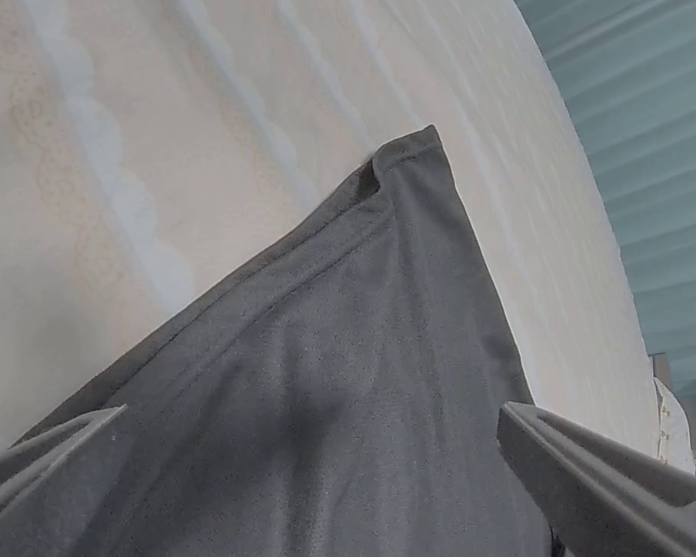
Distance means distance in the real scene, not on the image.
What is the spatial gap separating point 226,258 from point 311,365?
5.5 centimetres

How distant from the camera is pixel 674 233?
3.969 ft

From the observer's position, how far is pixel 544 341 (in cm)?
37.0

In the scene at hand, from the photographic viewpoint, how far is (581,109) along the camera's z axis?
3.955 ft

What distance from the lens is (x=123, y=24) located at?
0.401 ft

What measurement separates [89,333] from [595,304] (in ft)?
2.31

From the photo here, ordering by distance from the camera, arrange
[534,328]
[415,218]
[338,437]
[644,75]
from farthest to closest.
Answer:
[644,75] > [534,328] > [415,218] > [338,437]

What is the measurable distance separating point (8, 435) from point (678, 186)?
1.65m

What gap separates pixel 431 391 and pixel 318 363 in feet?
0.26

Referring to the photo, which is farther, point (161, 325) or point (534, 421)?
point (161, 325)

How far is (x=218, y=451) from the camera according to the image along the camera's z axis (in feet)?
0.42

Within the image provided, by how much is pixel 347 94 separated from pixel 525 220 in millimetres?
266

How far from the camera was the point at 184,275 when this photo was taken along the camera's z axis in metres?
0.13

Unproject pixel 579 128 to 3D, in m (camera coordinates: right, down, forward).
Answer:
(0.827, -0.499, 1.241)

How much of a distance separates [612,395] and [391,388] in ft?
2.02

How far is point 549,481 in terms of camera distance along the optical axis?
3.06 inches

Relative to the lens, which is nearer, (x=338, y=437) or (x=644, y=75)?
(x=338, y=437)

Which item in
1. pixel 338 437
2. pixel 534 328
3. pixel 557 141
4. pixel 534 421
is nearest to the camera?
pixel 534 421

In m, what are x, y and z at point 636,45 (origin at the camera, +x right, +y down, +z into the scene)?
(0.960, -0.712, 1.002)

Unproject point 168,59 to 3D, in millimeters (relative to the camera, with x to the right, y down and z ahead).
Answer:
(-73, -88, 136)

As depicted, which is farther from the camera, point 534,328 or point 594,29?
point 594,29

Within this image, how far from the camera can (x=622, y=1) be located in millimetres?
952

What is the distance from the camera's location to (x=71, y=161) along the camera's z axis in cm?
10.7
